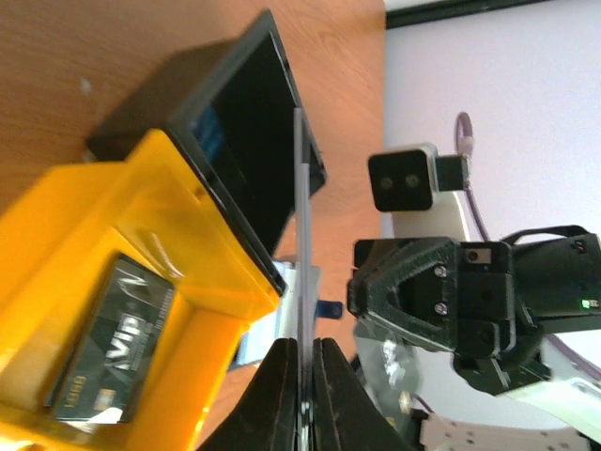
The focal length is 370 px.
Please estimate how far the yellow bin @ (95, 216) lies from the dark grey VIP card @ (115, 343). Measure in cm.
11.7cm

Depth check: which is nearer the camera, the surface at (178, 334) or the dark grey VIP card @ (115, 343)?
The dark grey VIP card @ (115, 343)

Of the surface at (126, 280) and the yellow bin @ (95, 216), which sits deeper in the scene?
The surface at (126, 280)

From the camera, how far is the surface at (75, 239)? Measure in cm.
12.0cm

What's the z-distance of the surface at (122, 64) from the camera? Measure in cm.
21.9cm

